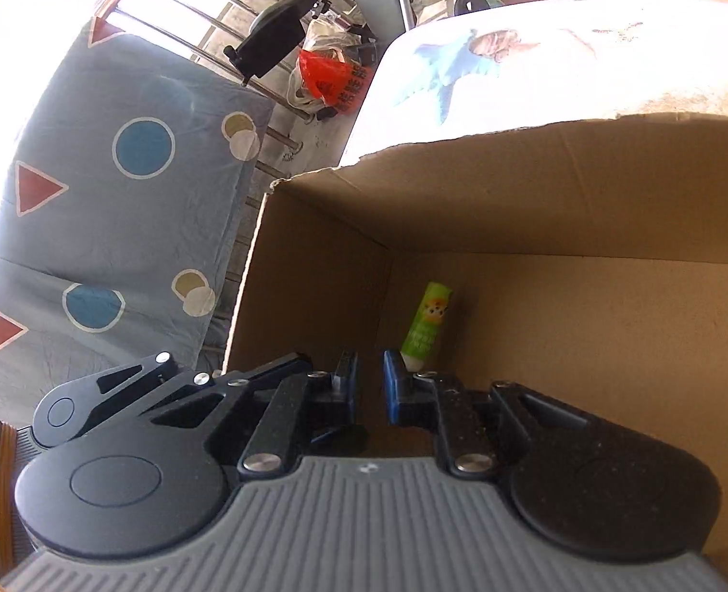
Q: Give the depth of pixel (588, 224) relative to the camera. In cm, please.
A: about 14.6 centimeters
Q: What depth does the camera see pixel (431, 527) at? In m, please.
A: about 0.046 meters
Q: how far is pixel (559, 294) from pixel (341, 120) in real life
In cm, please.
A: about 128.4 centimeters
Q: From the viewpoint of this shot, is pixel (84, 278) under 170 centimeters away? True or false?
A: true
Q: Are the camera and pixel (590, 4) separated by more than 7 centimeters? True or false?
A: true
